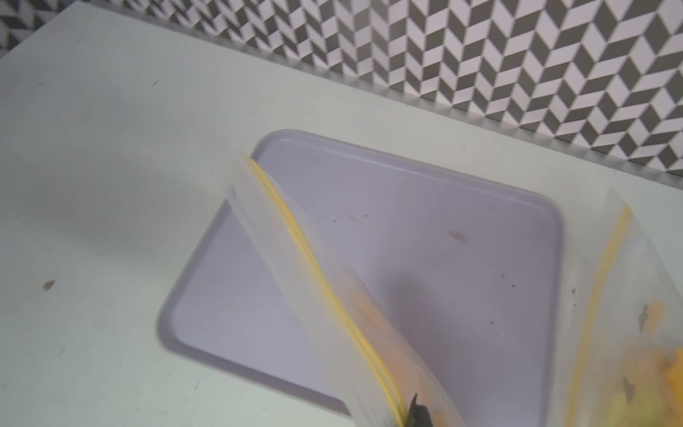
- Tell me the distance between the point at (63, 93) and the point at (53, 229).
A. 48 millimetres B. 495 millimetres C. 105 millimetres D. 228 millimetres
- D
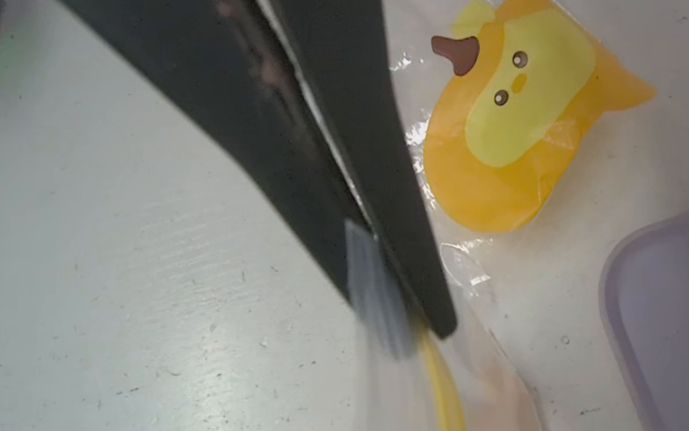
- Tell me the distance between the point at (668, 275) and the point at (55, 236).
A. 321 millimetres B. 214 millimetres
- A
